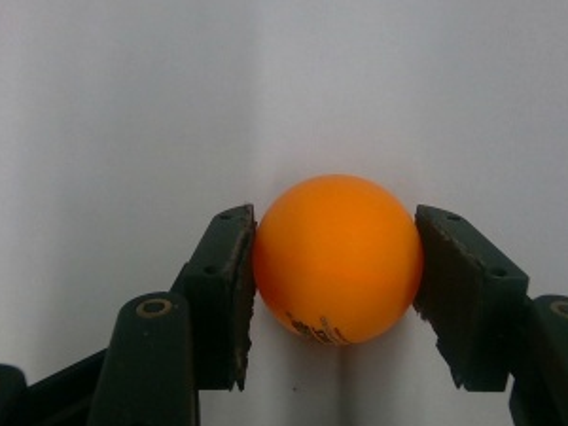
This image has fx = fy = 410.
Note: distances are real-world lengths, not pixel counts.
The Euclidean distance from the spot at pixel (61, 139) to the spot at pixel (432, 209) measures 118 millimetres.
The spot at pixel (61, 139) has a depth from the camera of 137 millimetres.
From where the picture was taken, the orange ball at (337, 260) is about 74 millimetres away.
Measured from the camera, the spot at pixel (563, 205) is 121 millimetres away.
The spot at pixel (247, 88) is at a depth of 133 millimetres.
